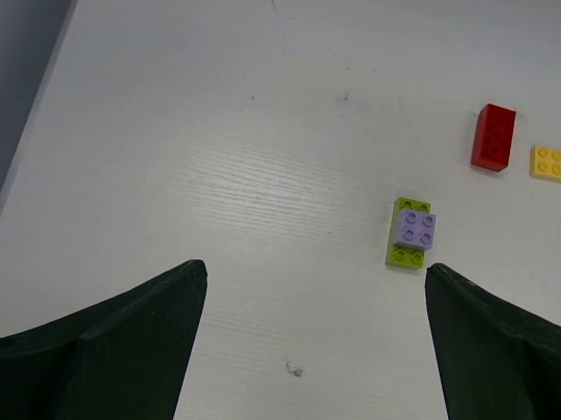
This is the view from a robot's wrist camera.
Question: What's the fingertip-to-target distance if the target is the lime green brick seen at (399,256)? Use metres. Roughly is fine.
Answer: It measures 0.24 m.

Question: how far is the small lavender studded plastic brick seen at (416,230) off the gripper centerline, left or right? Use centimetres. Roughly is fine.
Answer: Just about 8 cm right.

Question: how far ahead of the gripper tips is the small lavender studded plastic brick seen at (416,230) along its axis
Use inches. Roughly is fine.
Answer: Still 6 in.

